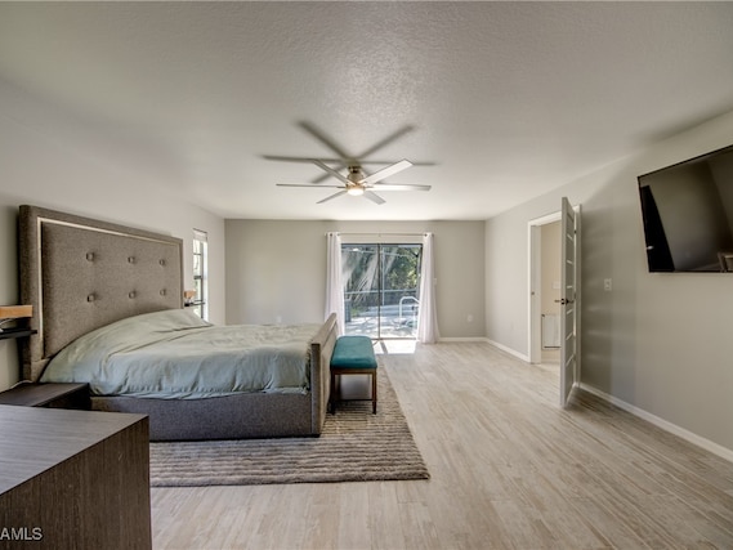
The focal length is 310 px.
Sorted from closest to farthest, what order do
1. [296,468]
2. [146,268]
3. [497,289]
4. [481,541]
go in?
[481,541]
[296,468]
[146,268]
[497,289]

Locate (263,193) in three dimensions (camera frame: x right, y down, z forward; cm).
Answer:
(-128, -100, 389)

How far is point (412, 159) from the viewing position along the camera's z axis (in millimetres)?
2769

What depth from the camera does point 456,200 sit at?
14.1 feet

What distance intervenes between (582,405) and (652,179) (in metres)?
2.05

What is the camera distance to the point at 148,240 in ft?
10.6

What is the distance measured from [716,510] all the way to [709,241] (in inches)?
62.6

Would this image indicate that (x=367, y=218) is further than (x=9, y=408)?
Yes

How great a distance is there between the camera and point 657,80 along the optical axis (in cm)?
169

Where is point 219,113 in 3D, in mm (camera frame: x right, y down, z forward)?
(-934, -1023, 1993)

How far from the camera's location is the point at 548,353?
187 inches

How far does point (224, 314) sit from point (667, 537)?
5786 millimetres

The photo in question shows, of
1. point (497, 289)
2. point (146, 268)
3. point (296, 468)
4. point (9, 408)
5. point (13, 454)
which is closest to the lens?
point (13, 454)

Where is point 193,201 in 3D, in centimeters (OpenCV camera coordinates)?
(-237, -101, 430)

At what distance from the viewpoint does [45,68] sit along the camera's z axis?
1.55 m

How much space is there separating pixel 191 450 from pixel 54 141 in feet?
8.13

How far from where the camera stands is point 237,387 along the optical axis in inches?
91.4

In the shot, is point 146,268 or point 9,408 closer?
point 9,408

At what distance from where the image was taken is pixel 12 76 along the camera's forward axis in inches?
63.1

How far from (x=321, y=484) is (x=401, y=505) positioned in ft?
1.60

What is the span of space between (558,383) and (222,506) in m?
3.55

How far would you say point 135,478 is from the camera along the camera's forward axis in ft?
2.94
